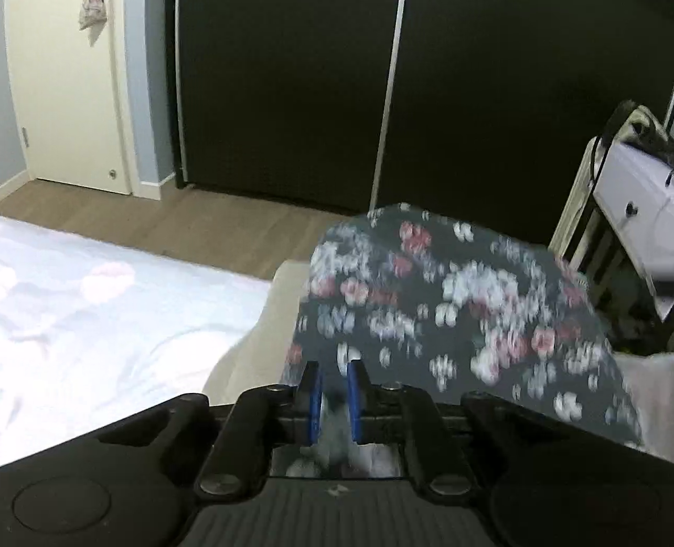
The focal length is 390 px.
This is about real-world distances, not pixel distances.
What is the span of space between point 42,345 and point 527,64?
1228 millimetres

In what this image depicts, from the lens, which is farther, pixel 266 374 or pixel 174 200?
pixel 174 200

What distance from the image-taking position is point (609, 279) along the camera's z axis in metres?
0.773

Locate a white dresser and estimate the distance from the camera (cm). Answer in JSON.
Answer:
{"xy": [650, 226], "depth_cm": 49.8}

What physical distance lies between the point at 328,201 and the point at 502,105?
0.683m

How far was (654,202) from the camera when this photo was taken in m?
0.487

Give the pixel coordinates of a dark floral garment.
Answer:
(455, 315)

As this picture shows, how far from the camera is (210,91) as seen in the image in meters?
1.225

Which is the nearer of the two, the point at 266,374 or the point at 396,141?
the point at 266,374

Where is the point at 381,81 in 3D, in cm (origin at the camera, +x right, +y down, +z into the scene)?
(13.1, -57.6, 106.5)

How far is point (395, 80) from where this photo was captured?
1052 mm

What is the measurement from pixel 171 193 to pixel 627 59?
5.700ft

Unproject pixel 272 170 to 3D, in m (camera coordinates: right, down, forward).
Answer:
(-0.232, -0.373, 1.359)

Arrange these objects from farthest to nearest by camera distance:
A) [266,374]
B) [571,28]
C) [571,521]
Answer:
1. [571,28]
2. [266,374]
3. [571,521]

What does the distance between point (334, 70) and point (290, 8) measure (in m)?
0.253

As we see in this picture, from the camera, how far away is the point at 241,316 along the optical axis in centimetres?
35.3

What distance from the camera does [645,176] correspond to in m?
0.526

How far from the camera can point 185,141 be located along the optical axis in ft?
4.539

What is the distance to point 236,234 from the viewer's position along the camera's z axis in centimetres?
129.5

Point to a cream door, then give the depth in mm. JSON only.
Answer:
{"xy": [62, 64], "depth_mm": 1170}
